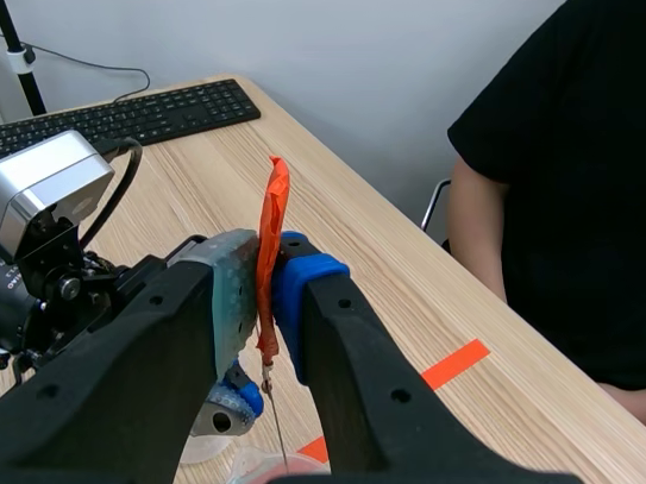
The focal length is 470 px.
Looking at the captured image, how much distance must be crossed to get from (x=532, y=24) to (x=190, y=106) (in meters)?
0.573

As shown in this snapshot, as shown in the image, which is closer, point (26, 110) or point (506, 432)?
point (506, 432)

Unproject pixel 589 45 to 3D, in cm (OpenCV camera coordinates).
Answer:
(30.6, -22.6, 53.6)

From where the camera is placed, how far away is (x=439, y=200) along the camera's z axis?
85.2 cm

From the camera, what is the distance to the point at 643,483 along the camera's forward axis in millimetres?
402

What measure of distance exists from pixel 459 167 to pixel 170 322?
0.693m

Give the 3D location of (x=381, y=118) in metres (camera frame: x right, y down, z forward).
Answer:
(0.112, -0.239, 0.902)

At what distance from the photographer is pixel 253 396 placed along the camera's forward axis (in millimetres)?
205

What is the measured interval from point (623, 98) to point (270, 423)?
509mm

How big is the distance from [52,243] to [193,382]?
5.90 inches

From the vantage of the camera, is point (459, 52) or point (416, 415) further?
point (459, 52)

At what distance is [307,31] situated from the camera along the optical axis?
2.607 ft

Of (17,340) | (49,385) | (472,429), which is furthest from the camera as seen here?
(472,429)

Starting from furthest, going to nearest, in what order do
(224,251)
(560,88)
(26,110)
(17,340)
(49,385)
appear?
(26,110) > (560,88) > (17,340) > (224,251) > (49,385)

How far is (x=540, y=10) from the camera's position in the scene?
0.744 meters

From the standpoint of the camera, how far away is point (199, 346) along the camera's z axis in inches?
3.82

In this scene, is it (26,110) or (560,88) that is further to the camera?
(26,110)

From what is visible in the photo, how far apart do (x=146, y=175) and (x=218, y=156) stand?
10.5 cm

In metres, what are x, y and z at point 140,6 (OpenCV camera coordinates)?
(-0.316, -0.410, 0.790)

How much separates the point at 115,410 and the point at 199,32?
2.833 ft

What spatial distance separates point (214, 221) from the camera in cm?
58.5

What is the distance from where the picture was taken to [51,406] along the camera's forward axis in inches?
2.36

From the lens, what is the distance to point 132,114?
0.708 metres
